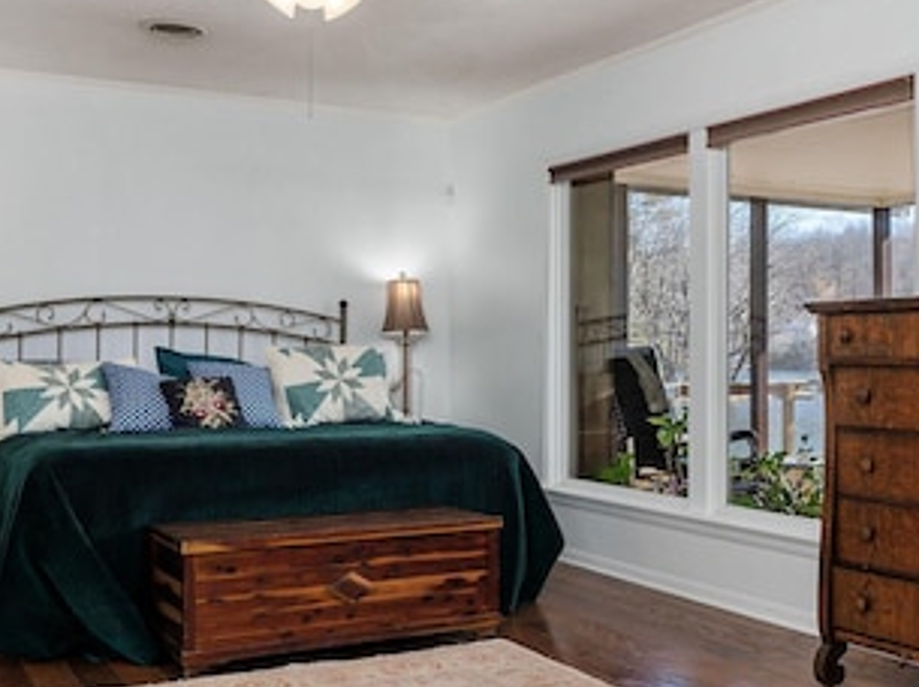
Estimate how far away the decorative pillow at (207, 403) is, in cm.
540.2
